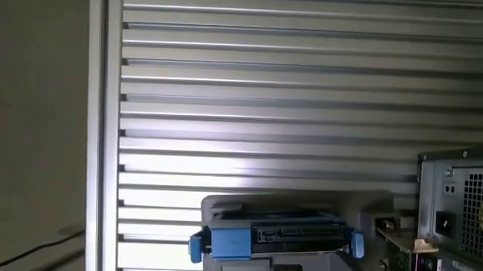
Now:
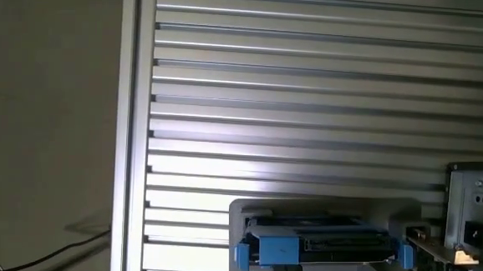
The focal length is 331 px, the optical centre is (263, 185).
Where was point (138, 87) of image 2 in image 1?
[107, 87]
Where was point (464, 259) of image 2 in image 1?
[423, 248]
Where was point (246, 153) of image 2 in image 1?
[220, 150]
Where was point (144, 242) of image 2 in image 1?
[118, 240]
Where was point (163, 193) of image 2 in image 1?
[136, 191]
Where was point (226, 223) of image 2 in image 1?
[200, 219]
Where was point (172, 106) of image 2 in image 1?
[143, 105]
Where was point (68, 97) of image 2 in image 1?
[56, 100]
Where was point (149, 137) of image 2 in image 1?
[120, 136]
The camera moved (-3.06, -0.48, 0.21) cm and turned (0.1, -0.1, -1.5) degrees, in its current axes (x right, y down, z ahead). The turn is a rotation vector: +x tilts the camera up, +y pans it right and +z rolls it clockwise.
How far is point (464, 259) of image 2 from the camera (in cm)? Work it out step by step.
Same point in image 1: (423, 248)
Lens distortion: small
Corrected for the turn = (423, 248) rotated by (-0.1, 0.1, 1.5) degrees = (422, 253)
Shift in x = 422 - 464 = -42 px
Pixels from centre = 422 - 263 = 159 px
Depth = (focal length * move right - pixels from centre * move ahead) / shift = (331 * (-3.06) - 159 * 0.21) / (-42) = (-1012.86 - 33.39) / (-42) = -1046.25 / (-42) = 24.9 cm
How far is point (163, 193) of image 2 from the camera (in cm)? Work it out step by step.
Same point in image 1: (136, 191)
Lens distortion: small
Corrected for the turn = (136, 191) rotated by (-0.1, 0.1, 1.5) degrees = (137, 188)
Shift in x = 137 - 163 = -26 px
Pixels from centre = 137 - 263 = -126 px
Depth = (focal length * move right - pixels from centre * move ahead) / shift = (331 * (-3.06) - (-126) * 0.21) / (-26) = (-1012.86 - (-26.46)) / (-26) = -986.4 / (-26) = 37.9 cm
